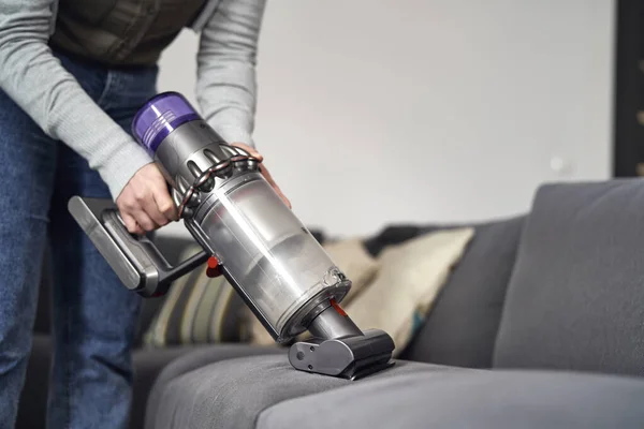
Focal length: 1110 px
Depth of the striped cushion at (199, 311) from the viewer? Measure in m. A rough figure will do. 2.5 m
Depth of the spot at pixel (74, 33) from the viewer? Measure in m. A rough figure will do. 1.5 m
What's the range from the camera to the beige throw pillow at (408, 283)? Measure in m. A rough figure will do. 2.3 m
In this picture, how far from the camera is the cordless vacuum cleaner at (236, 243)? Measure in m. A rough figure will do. 1.4 m
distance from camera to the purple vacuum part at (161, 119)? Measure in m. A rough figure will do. 1.5 m
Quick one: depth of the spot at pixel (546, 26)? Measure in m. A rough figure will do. 3.3 m
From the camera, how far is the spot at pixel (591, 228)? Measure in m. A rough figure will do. 1.7 m
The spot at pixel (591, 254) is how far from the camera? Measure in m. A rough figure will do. 1.7 m
